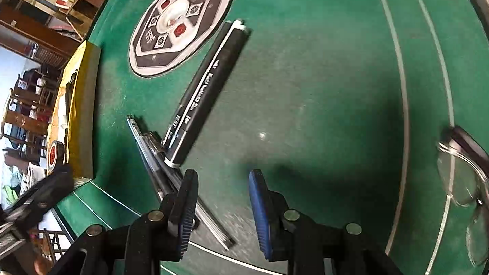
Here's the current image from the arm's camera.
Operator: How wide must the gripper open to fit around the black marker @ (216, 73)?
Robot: Somewhere near 21 millimeters.
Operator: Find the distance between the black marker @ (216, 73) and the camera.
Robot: The depth is 183 millimeters.
